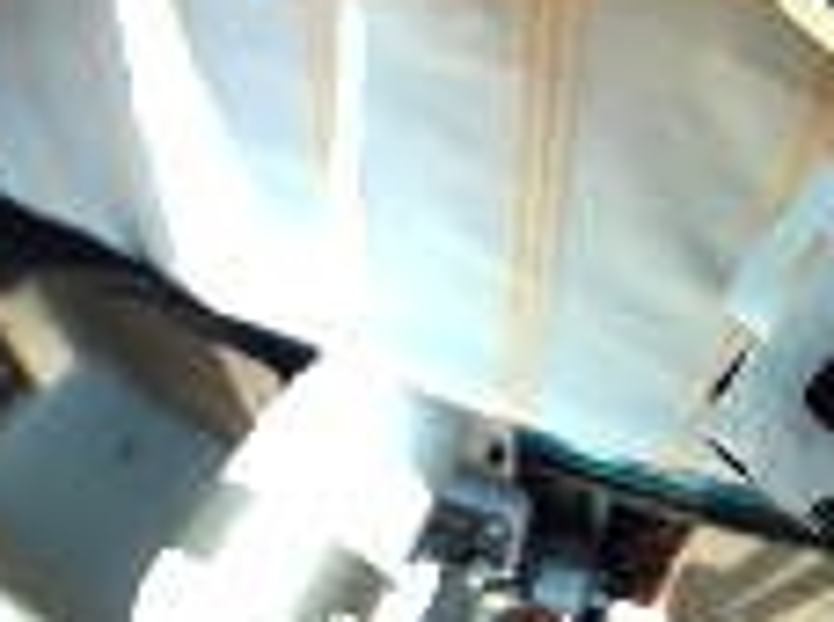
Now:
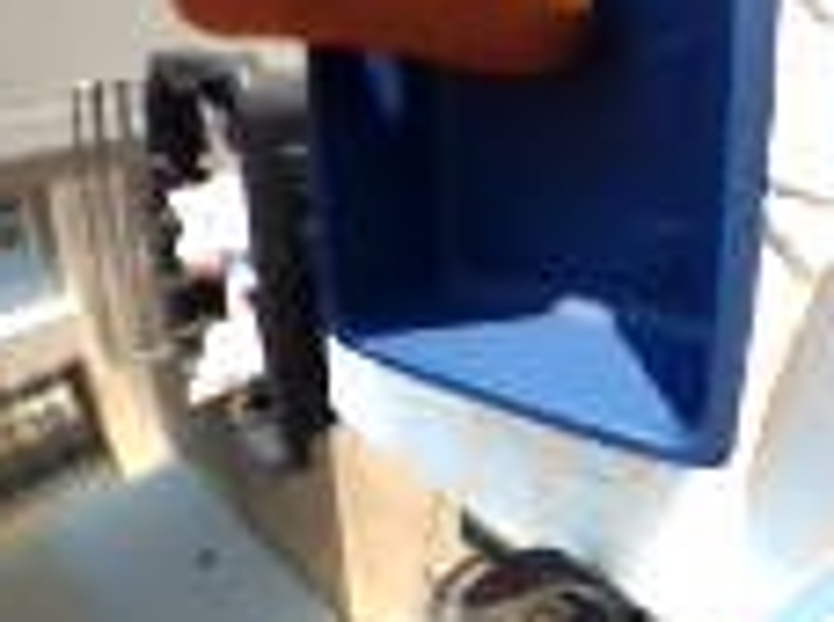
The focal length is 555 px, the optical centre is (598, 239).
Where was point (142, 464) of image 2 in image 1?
[48, 376]
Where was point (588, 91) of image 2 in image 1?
out of view
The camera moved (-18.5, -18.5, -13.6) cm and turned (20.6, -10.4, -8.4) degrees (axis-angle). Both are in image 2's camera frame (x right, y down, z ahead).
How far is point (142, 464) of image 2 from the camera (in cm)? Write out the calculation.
Match in image 1: (48, 376)
Lens distortion: too large to triangulate
Depth ~ 326.8 cm
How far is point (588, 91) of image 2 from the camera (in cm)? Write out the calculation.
Match in image 1: out of view, so can't triangulate
Depth ~ 30.3 cm
